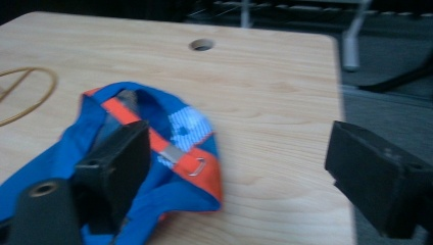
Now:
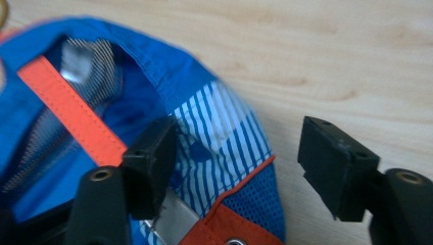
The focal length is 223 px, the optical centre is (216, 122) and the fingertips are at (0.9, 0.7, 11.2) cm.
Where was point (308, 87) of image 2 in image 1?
[237, 112]
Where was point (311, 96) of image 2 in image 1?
[238, 116]
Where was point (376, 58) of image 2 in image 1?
[270, 97]
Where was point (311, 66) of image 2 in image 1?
[239, 103]
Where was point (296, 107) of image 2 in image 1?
[231, 121]
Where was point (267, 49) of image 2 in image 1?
[217, 95]
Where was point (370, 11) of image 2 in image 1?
[268, 76]
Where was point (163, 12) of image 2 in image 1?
[158, 78]
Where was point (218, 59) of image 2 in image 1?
[191, 101]
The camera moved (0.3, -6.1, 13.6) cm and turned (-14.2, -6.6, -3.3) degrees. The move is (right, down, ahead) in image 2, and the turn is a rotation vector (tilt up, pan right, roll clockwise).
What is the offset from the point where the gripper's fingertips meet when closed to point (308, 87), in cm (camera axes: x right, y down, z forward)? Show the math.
In image 1: (237, 112)
Lens distortion: small
Corrected for the turn = (237, 112) rotated by (14.2, 6.6, 3.3) degrees = (267, 56)
Disparity in x = 267 - 308 = -41 px
Pixels from centre = 267 - 216 = 51 px
Depth = (focal length * move right - pixels from centre * move ahead) / disparity = (223 * 0.3 - 51 * 13.6) / (-41) = (66.9 - 693.6) / (-41) = -626.7 / (-41) = 15.3 cm
Right of the camera = (x - centre x) * depth / focal length = (308 - 216) * 15.3 / 223 = 6.3 cm
Down from the camera = (y - centre y) * depth / focal length = (87 - 122) * 15.3 / 223 = -2.4 cm
Offset = (right, down, depth) - fingertips = (6.3, -2.4, 15.3) - (0.9, 0.7, 11.2) = (5.4, -3.1, 4.1) cm
Would closing now pinch that exact spot? no
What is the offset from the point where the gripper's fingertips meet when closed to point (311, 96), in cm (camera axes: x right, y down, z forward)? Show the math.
In image 1: (238, 116)
Lens distortion: small
Corrected for the turn = (238, 116) rotated by (14.2, 6.6, 3.3) degrees = (268, 61)
Disparity in x = 268 - 311 = -43 px
Pixels from centre = 268 - 216 = 52 px
Depth = (focal length * move right - pixels from centre * move ahead) / disparity = (223 * 0.3 - 52 * 13.6) / (-43) = (66.9 - 707.2) / (-43) = -640.3 / (-43) = 14.9 cm
Right of the camera = (x - centre x) * depth / focal length = (311 - 216) * 14.9 / 223 = 6.3 cm
Down from the camera = (y - centre y) * depth / focal length = (96 - 122) * 14.9 / 223 = -1.7 cm
Offset = (right, down, depth) - fingertips = (6.3, -1.7, 14.9) - (0.9, 0.7, 11.2) = (5.4, -2.4, 3.7) cm
Would closing now pinch that exact spot? no
